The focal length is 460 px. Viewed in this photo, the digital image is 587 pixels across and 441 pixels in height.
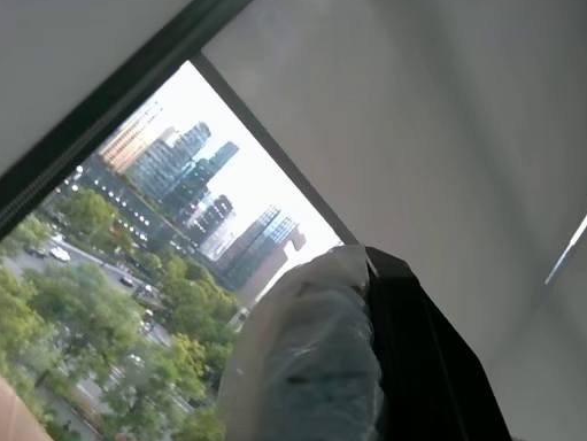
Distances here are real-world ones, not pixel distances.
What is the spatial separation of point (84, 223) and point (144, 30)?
1.310 ft

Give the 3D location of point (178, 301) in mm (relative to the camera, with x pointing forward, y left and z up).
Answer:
(1033, 260, -184)

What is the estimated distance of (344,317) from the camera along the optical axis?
73mm

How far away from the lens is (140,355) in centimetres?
100.5

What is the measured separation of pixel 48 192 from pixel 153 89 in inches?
11.09

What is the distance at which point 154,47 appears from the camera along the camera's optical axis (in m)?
0.897

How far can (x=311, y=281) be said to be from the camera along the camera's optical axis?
0.279 feet

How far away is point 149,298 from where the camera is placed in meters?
1.007

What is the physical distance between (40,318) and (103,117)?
421mm

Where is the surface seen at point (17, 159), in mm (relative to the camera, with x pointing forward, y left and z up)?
(841, 502, 112)

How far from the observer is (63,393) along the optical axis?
3.081 feet

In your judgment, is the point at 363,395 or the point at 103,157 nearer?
the point at 363,395

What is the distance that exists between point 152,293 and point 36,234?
0.258 m

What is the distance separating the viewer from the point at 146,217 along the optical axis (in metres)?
0.987

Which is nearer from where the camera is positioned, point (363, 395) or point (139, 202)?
point (363, 395)

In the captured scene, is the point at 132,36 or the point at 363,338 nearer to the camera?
the point at 363,338

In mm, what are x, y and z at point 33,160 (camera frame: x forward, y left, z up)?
(842, 473, 110)

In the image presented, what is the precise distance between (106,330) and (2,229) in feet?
0.937

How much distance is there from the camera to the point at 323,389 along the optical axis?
0.064 m

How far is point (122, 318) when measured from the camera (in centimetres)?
98.5

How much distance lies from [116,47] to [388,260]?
2.995 feet
